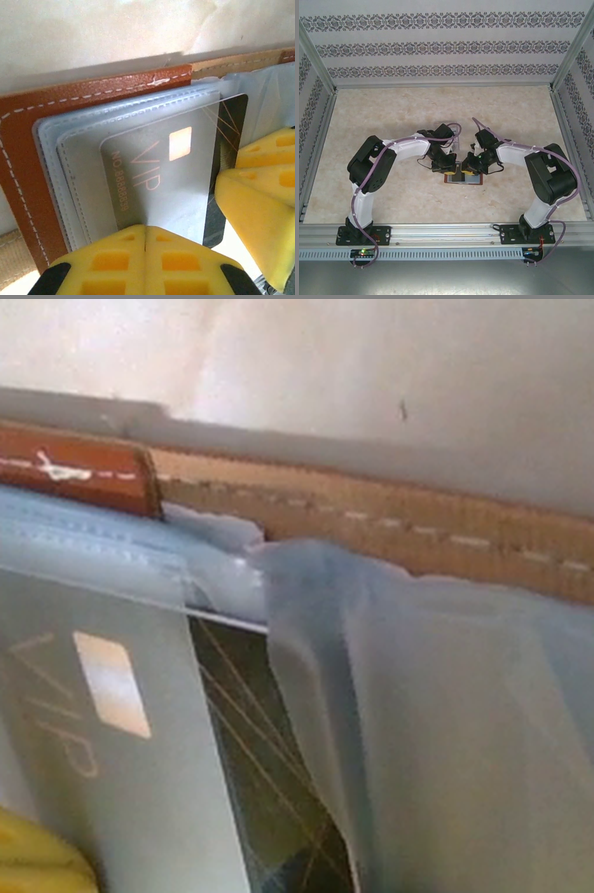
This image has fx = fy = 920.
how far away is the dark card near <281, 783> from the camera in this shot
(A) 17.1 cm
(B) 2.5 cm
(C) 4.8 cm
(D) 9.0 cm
D
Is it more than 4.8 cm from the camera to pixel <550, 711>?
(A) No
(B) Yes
B
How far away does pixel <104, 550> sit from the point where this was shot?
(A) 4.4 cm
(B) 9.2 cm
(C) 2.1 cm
B
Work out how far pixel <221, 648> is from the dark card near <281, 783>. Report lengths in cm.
1.5 cm
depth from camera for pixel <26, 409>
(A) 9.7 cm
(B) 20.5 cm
A
